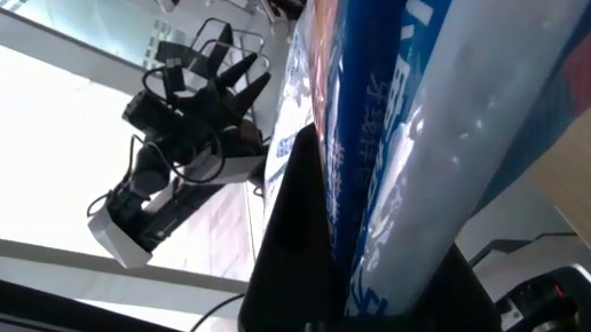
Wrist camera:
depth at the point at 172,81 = 59cm
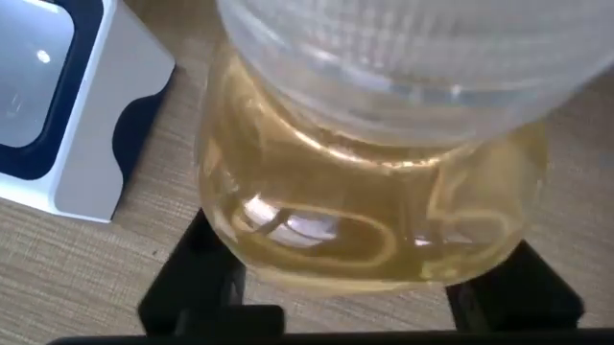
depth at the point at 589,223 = 20cm
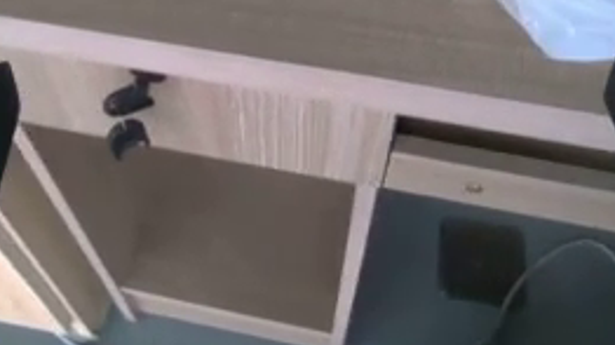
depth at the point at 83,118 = 49cm
